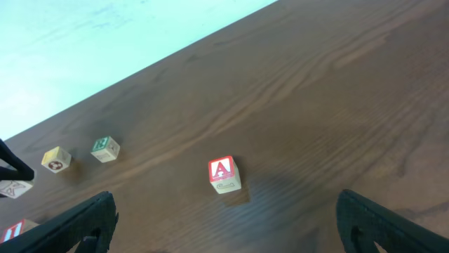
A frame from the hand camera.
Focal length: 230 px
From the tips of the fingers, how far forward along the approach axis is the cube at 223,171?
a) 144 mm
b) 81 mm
a
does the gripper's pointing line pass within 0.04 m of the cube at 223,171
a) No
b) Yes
a
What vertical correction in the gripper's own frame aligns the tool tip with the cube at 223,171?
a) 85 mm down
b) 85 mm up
a
